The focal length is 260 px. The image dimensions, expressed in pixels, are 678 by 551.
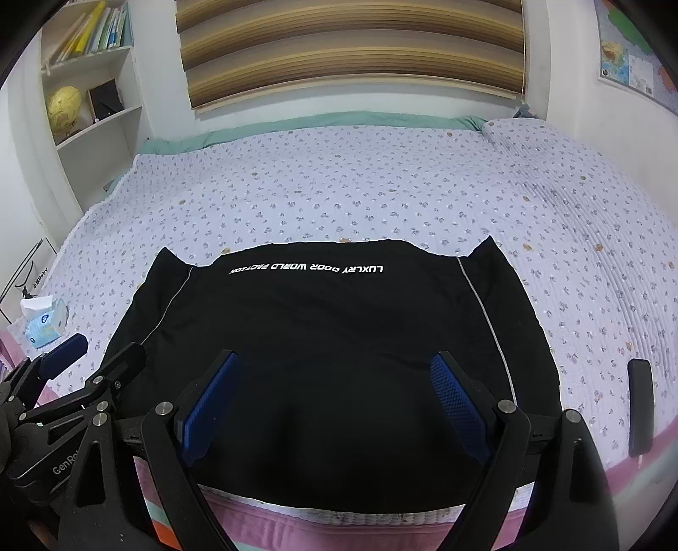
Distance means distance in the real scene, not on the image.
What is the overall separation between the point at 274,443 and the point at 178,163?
42.58 inches

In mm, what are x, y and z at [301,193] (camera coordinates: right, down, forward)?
(-84, -202, 570)

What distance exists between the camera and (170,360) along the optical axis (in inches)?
8.35

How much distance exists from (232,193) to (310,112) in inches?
21.60

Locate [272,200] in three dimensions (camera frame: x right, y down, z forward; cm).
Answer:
(-14.8, -18.4, 55.3)

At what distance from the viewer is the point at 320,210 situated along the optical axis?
522mm

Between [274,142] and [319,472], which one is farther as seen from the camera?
[274,142]

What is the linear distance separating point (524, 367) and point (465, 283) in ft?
0.40

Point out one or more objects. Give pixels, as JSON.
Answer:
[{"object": "yellow globe", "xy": [63, 106]}]

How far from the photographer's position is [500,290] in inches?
9.72

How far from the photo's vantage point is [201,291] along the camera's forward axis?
28.8 cm

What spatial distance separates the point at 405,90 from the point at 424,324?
3.184ft

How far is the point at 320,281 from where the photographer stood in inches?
10.10

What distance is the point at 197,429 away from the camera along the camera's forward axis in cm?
6.5

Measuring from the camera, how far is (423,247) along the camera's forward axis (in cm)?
42.8

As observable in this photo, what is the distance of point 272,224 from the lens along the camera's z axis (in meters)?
0.51

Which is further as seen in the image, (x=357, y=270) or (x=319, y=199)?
(x=319, y=199)

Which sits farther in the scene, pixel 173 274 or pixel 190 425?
pixel 173 274
